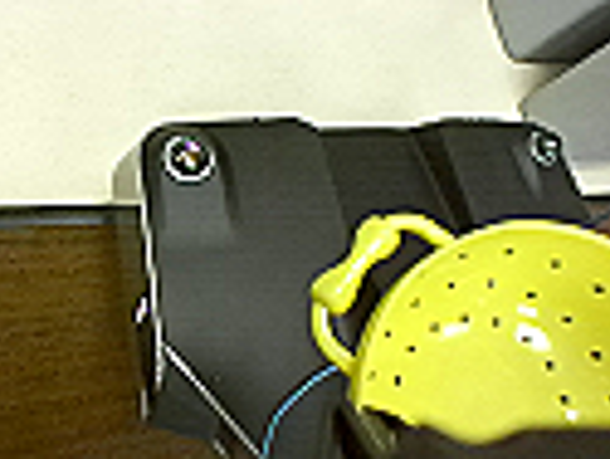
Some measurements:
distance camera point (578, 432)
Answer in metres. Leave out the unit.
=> 0.101
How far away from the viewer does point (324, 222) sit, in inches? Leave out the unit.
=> 20.5
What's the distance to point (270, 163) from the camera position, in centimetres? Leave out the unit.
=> 52.6
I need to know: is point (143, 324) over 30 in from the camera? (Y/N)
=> N
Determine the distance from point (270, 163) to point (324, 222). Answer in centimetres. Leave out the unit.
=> 9.5
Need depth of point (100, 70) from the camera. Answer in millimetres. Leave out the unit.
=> 730
